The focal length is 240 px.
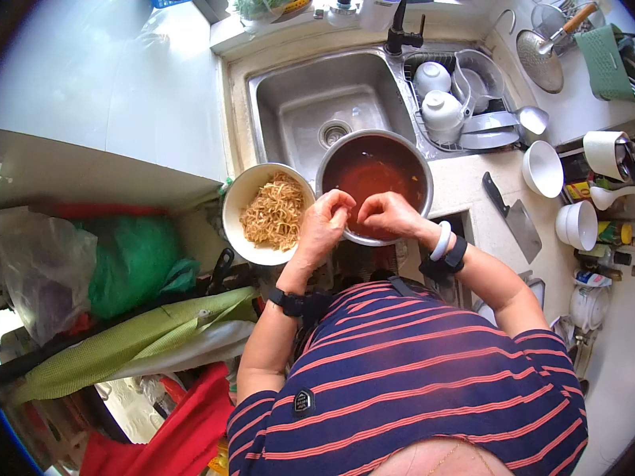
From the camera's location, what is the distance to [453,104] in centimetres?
48.6

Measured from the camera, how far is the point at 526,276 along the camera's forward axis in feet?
1.49

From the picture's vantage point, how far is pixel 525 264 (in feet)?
1.54

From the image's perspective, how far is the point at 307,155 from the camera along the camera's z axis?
744 millimetres

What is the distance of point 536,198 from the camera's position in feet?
1.44

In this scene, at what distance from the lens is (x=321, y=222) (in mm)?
363

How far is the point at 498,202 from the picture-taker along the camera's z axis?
0.47 m

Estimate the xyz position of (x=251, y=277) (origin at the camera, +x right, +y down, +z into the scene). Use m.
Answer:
(-0.186, 0.111, 0.664)

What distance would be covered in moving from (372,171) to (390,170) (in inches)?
1.61

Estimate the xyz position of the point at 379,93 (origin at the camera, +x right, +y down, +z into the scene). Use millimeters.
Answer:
(193, -460, 656)

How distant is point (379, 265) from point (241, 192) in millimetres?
907

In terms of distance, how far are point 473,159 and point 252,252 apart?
564 mm

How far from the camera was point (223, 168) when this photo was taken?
50.5 centimetres

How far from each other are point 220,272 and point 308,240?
317mm

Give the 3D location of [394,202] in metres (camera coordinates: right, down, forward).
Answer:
(0.131, -0.061, 0.397)

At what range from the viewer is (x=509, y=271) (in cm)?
30.1
